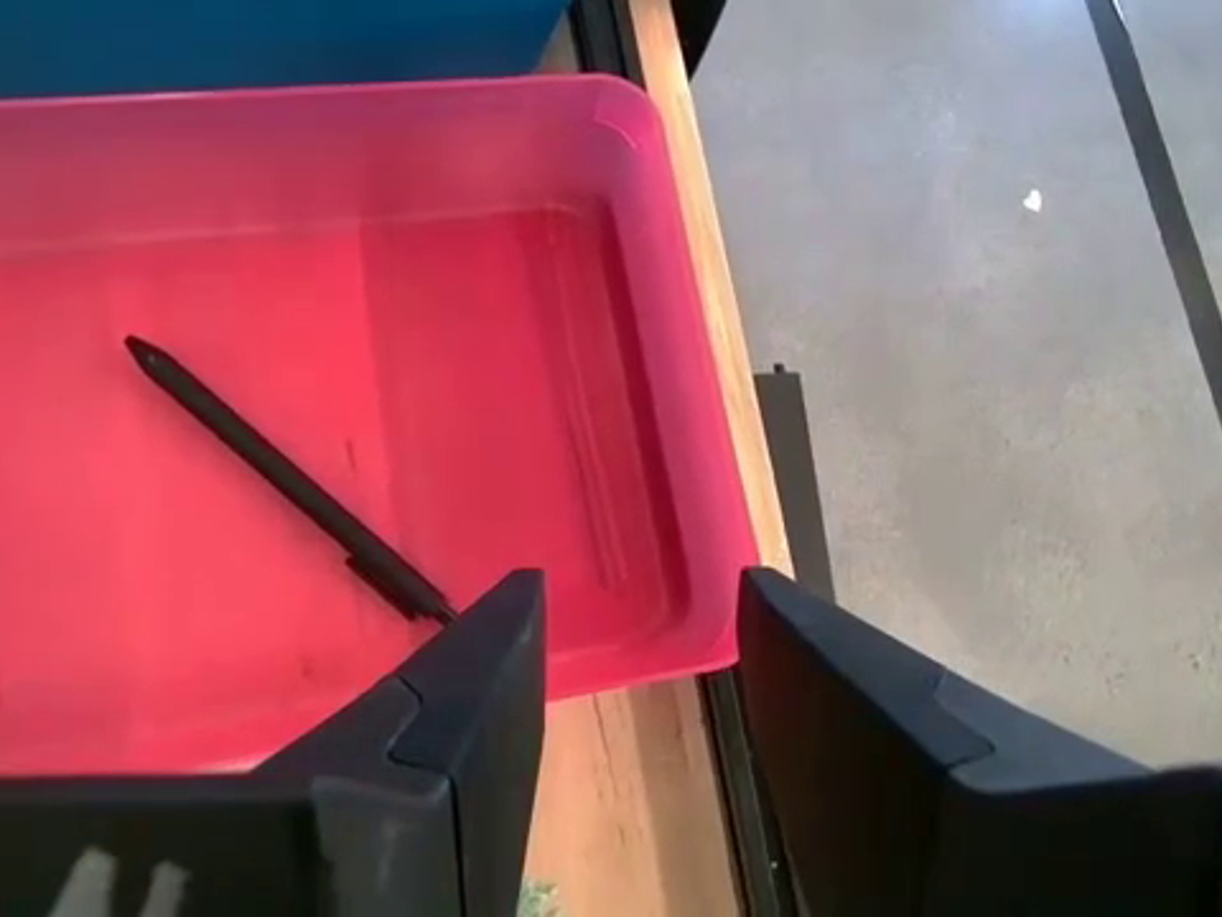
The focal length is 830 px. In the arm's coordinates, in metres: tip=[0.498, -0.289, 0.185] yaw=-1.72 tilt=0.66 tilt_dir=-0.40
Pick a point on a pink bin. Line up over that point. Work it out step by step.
Pink bin: at (47, 599)
Going straight down, the gripper lands at: (506, 655)
Error right in the picture ≈ -0.149 m
Error up in the picture ≈ 0.016 m
Picture right, in the arm's axes = (cos(yaw), sin(yaw)) = (cos(-1.72), sin(-1.72)) = (-0.149, -0.989)
Picture up, in the arm's axes = (-sin(yaw), cos(yaw)) = (0.989, -0.149)
Move = error right × picture right + error up × picture up = -0.149 × (-0.149, -0.989) + 0.016 × (0.989, -0.149) = (0.038, 0.145) m
Goal = tip + move = (0.498, -0.289) + (0.038, 0.145) = (0.536, -0.144) m
Length of the move = √(0.038² + 0.145²) = 0.150 m
Lined up to begin with (within 0.02 m)? 0.150 ≥ 0.02, so no
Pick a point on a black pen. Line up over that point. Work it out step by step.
Black pen: at (375, 561)
Going straight down, the gripper lands at: (506, 655)
Error right in the picture ≈ -0.046 m
Error up in the picture ≈ 0.030 m
Picture right, in the arm's axes = (cos(yaw), sin(yaw)) = (cos(-1.72), sin(-1.72)) = (-0.149, -0.989)
Picture up, in the arm's axes = (-sin(yaw), cos(yaw)) = (0.989, -0.149)
Move = error right × picture right + error up × picture up = -0.046 × (-0.149, -0.989) + 0.030 × (0.989, -0.149) = (0.037, 0.041) m
Goal = tip + move = (0.498, -0.289) + (0.037, 0.041) = (0.535, -0.248) m
Length of the move = √(0.037² + 0.041²) = 0.055 m
Lined up to begin with (within 0.02 m)? 0.055 ≥ 0.02, so no
